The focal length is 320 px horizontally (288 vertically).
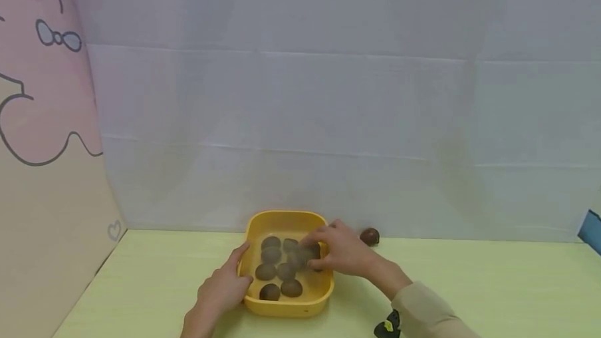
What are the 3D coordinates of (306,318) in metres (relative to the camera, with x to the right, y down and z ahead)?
(0.010, 0.277, 0.515)

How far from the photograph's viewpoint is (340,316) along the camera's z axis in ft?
1.685

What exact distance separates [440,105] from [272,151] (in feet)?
1.005

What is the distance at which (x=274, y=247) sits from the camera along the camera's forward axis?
2.029ft

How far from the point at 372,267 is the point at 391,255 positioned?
199 mm

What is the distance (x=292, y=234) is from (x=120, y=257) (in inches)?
15.83

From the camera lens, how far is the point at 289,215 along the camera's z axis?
2.148 feet

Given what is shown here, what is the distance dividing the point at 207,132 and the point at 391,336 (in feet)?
1.569

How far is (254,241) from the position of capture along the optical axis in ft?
2.087

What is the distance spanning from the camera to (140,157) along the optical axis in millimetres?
617

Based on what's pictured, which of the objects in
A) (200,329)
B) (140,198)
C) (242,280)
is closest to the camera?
(200,329)

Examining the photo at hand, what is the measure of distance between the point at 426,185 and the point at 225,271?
1.374 ft

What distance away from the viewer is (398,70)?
0.545 metres

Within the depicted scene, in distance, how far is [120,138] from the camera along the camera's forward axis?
605mm

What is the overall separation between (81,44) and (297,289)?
61.8cm

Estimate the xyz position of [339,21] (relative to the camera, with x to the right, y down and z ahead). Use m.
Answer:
(0.059, -0.251, 0.513)

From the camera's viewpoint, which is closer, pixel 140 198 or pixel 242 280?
pixel 242 280

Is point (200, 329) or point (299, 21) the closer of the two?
point (200, 329)

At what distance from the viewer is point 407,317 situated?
0.404m

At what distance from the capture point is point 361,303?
0.529 m

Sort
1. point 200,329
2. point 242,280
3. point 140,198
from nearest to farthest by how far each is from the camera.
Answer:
point 200,329, point 242,280, point 140,198

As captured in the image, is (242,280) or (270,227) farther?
(270,227)

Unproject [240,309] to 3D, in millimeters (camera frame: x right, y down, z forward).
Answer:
(-105, 273, 532)
